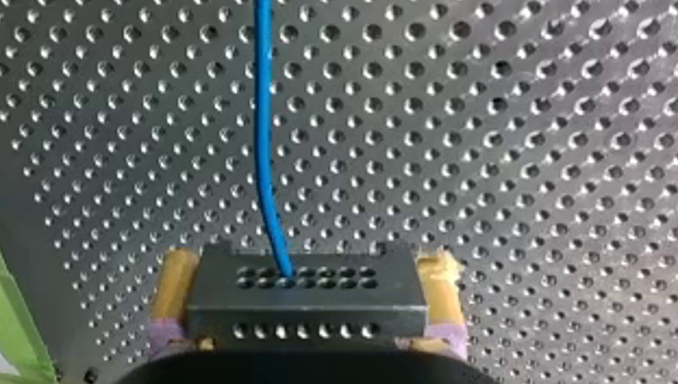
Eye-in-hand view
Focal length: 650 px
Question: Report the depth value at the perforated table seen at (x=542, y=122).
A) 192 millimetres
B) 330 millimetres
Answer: B) 330 millimetres

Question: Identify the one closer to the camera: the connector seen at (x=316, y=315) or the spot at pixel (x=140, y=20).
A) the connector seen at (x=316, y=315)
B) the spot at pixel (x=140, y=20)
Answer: A) the connector seen at (x=316, y=315)

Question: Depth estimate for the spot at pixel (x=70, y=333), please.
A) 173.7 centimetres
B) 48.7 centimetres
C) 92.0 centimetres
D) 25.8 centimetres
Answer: B) 48.7 centimetres

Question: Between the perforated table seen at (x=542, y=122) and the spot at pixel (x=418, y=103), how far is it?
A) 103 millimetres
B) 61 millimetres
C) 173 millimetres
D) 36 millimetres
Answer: B) 61 millimetres

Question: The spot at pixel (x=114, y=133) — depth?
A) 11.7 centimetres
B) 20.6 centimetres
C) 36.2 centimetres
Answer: C) 36.2 centimetres

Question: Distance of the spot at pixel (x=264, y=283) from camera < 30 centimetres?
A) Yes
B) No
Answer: A) Yes

